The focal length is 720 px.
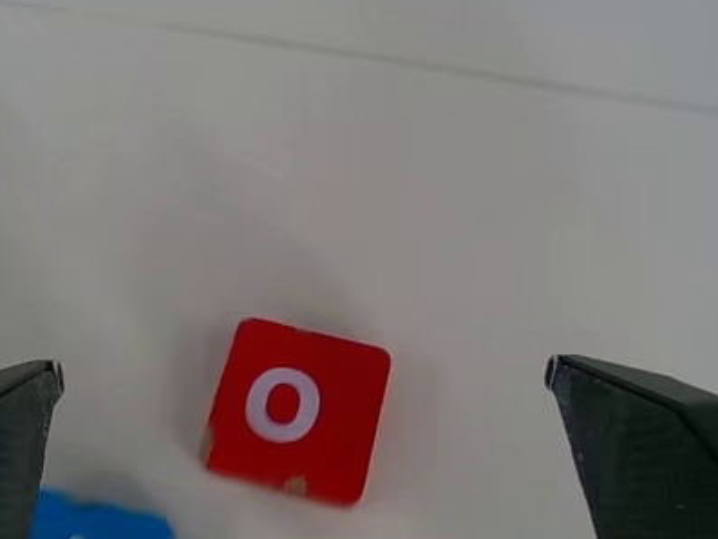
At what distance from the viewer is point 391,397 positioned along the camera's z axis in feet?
0.54

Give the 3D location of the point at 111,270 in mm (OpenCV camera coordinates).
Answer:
(-63, 0, 176)

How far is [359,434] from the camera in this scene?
0.15 metres

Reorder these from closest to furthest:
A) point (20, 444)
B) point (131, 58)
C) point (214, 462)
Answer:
point (20, 444), point (214, 462), point (131, 58)

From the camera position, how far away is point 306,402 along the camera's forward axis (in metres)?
0.15

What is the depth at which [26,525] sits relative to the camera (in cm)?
8.3

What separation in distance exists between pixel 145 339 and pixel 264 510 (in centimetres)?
5.1

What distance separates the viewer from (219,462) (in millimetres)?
145

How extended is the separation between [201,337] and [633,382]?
107 mm

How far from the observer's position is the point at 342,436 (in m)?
0.15

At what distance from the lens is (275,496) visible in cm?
15.2

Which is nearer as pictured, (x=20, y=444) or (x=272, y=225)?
(x=20, y=444)

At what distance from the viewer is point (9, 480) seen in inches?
3.04

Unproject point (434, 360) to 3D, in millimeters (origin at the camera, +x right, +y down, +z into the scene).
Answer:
(17, 22, 170)

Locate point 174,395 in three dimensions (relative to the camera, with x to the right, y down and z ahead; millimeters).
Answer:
(-43, 29, 162)

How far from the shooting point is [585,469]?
0.10 metres

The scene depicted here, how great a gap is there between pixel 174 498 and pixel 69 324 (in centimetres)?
5.2

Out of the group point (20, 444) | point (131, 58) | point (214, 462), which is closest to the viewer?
point (20, 444)

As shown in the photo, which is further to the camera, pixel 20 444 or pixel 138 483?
pixel 138 483

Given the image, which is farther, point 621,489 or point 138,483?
point 138,483

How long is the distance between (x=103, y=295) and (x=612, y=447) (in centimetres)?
12.7

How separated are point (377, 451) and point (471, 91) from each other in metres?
0.11

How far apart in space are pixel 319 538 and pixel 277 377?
3.6 centimetres
